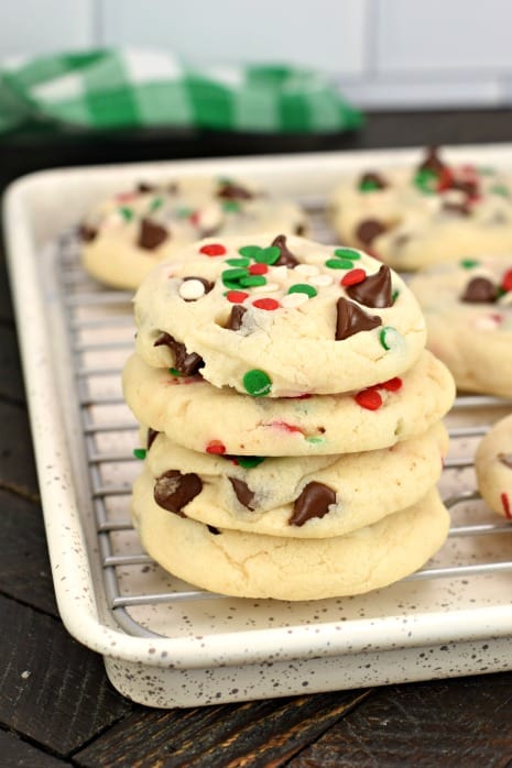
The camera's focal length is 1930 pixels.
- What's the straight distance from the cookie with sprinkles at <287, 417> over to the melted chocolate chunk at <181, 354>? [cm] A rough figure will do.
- 3 centimeters
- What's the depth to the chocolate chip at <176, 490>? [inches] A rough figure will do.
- 19 inches
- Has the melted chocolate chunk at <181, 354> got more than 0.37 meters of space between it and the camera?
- yep
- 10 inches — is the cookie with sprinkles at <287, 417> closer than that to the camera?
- nope
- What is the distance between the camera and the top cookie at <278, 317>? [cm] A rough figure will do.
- 47 centimeters
